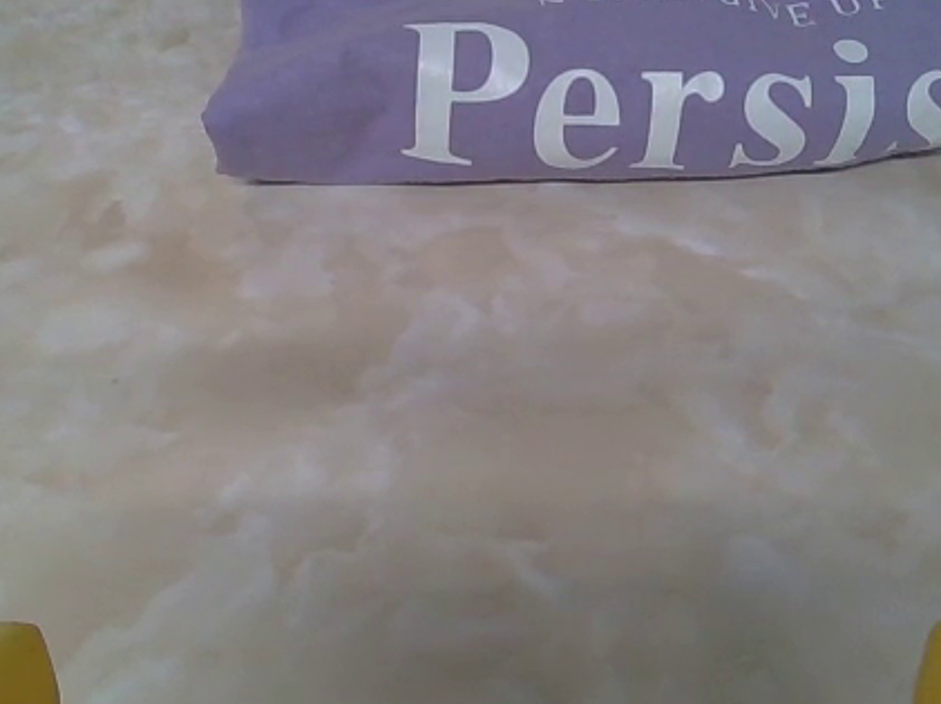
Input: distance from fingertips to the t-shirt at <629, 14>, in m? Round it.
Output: Close to 0.22 m.
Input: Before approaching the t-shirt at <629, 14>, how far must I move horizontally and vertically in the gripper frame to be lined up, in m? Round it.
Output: The gripper should go 0.04 m right and 0.04 m up.
